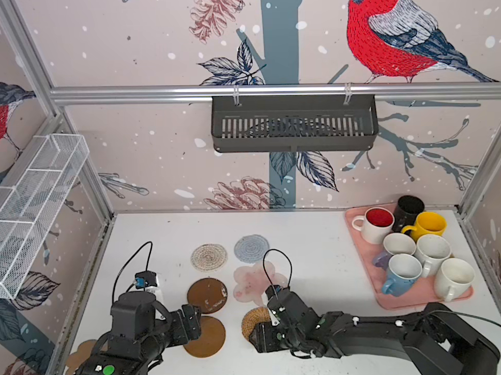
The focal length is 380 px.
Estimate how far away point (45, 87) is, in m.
0.916
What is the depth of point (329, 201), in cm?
125.5
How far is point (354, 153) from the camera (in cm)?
112.0
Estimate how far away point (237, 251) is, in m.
1.122
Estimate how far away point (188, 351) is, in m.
0.924
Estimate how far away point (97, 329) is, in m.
0.970
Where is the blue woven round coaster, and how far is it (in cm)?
(251, 248), 112.6 cm
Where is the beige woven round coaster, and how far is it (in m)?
(208, 256), 1.110 m
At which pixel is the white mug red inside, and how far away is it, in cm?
(376, 222), 111.4 cm
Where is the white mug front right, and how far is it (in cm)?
(454, 276), 96.3 cm
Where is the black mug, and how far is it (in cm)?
(407, 210), 109.7 cm
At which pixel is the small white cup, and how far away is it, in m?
(395, 243), 1.047 m
